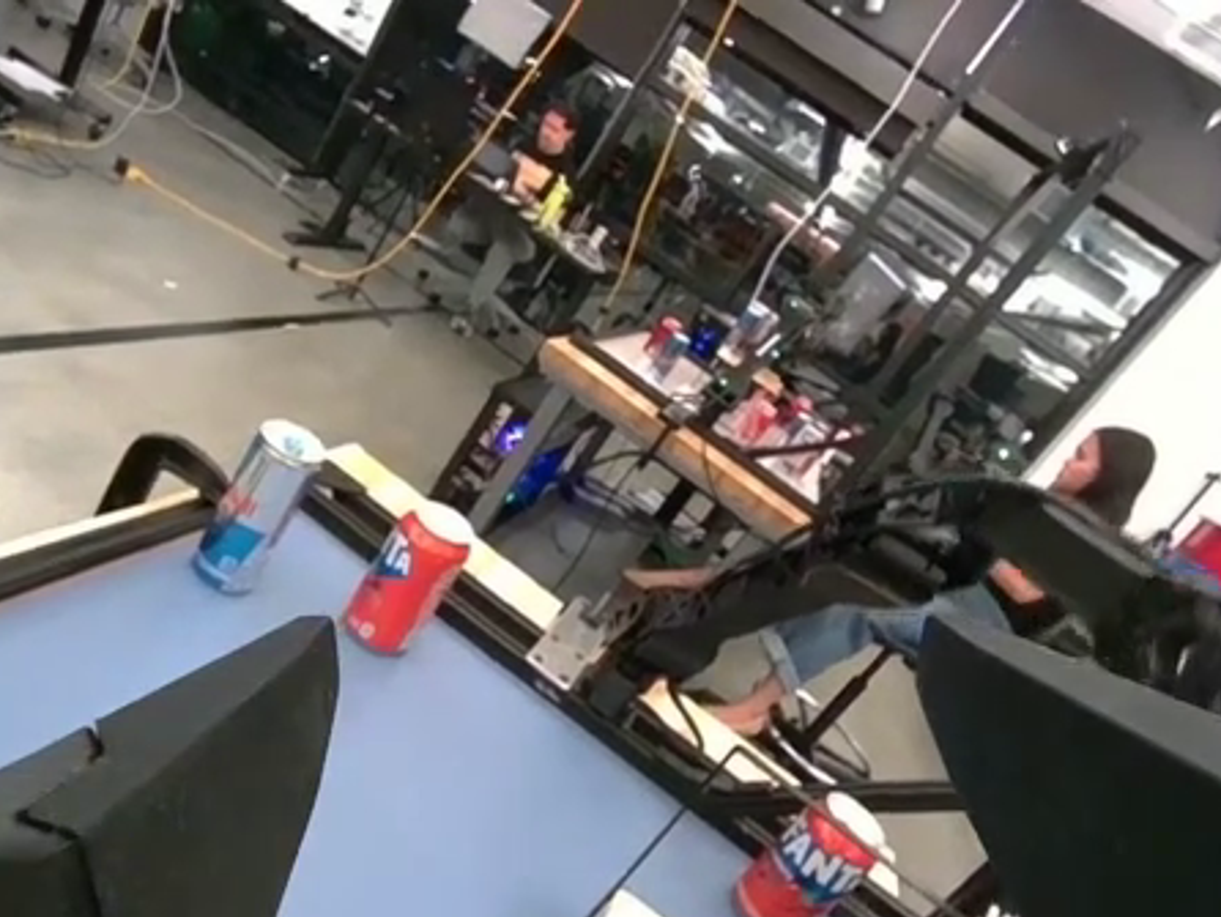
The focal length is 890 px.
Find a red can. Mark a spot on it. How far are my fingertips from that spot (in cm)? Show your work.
Where the fingertips would meet: pixel (630, 656), depth ≈ 11.0 cm
Red can: pixel (425, 548), depth ≈ 71.4 cm
Ahead = object depth - fingertip depth = 71.4 - 11.0 = 60.4 cm
Right of the fingertips ≈ -10.8 cm
Down from the fingertips ≈ 1.9 cm
Total distance = √(ahead² + right² + down²) = √(60.4² + (-10.8)² + 1.9²) = 61.4 cm
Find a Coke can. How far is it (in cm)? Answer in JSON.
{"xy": [808, 871], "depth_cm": 68.3}
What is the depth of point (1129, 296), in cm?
404.9
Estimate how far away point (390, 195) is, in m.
5.026
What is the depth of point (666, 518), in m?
3.363
